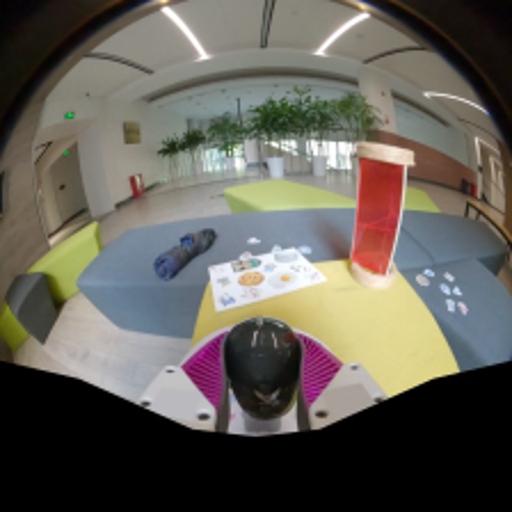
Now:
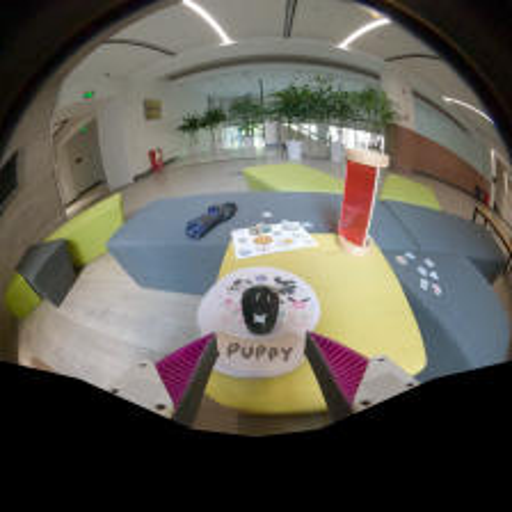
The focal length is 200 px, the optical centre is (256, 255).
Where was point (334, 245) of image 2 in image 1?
[348, 277]
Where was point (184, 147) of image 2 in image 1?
[164, 172]
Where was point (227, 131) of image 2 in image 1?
[207, 153]
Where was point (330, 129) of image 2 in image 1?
[310, 143]
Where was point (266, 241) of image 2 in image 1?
[255, 280]
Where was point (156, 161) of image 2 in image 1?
[137, 187]
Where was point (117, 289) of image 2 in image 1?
[97, 329]
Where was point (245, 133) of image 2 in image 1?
[225, 154]
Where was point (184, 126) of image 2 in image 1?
[163, 150]
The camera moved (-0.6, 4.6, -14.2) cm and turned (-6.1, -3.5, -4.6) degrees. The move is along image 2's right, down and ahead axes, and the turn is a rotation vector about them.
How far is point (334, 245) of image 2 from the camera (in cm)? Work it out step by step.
Same point in image 1: (348, 277)
Lens distortion: too large to triangulate
Depth by eye ≈ 49.7 cm
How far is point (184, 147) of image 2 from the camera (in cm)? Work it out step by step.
Same point in image 1: (164, 172)
Lens distortion: too large to triangulate
Depth by eye ≈ 559.4 cm
